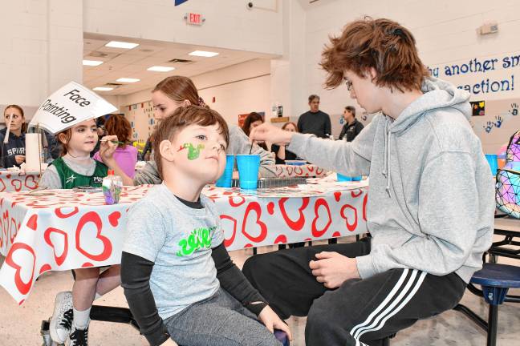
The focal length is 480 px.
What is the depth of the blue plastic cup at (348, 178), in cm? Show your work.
Edge pixels: (336, 177), (361, 180)
Physical size ≈ 11.3 cm
Apparent size = √((361 - 336)² + (180 - 177)²) = 25 px
Depth = focal length × physical size / apparent size = 480 × 11.3 / 25 = 217.0 cm
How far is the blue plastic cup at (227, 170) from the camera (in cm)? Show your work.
Edge pixels: (228, 154), (224, 187)
Physical size ≈ 13.1 cm
Apparent size = √((228 - 224)² + (187 - 154)²) = 33 px
Depth = focal length × physical size / apparent size = 480 × 13.1 / 33 = 190.5 cm
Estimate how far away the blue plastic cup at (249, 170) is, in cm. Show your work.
Edge pixels: (248, 154), (248, 190)
Physical size ≈ 13.2 cm
Apparent size = 190 - 154 = 36 px
Depth = focal length × physical size / apparent size = 480 × 13.2 / 36 = 176.0 cm
